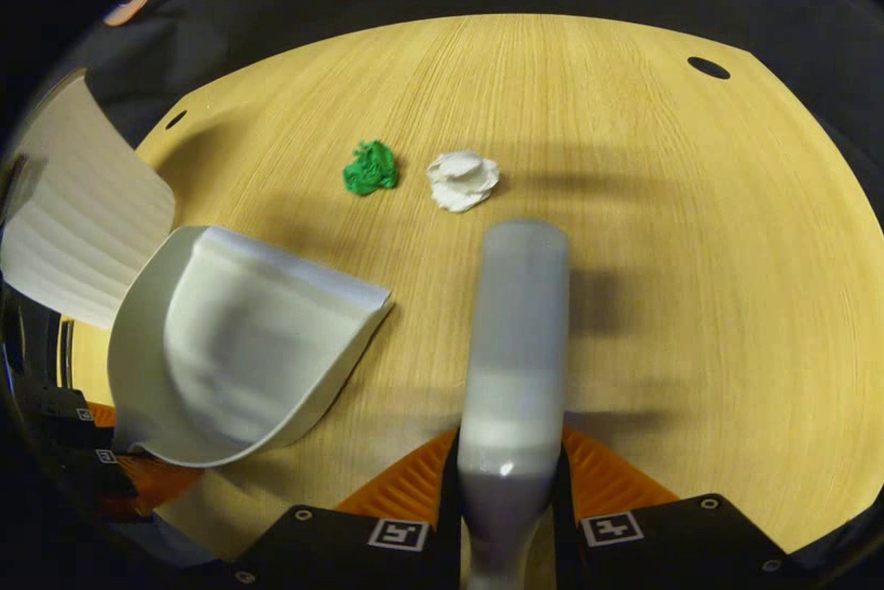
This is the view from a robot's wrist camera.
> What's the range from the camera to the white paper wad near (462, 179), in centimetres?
19.5 cm
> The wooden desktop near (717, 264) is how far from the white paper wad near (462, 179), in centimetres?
17.6 cm
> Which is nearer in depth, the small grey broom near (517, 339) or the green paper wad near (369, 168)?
The small grey broom
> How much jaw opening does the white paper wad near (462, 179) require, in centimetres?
4.4 cm
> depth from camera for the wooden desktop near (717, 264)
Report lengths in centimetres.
19.5 cm
